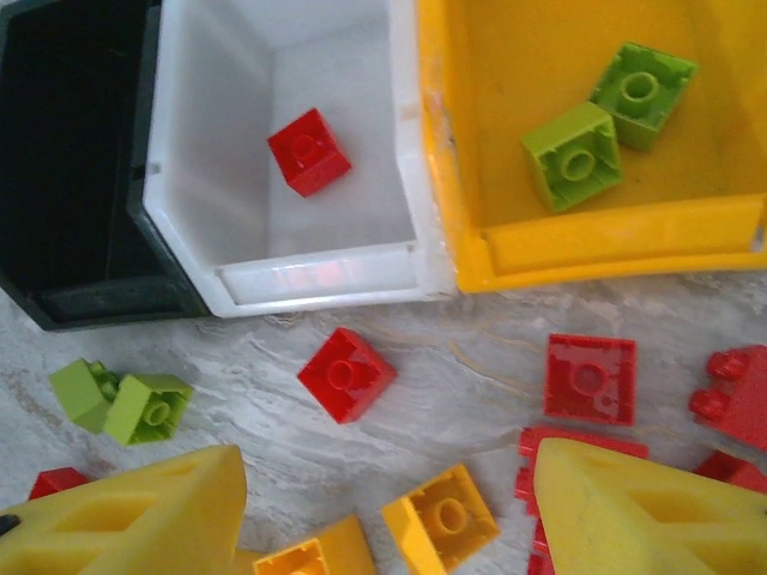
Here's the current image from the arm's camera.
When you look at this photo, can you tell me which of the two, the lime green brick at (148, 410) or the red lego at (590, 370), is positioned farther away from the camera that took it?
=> The lime green brick.
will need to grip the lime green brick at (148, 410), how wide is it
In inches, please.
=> ~1.4 inches.
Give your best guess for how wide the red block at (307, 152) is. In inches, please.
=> ~1.3 inches.
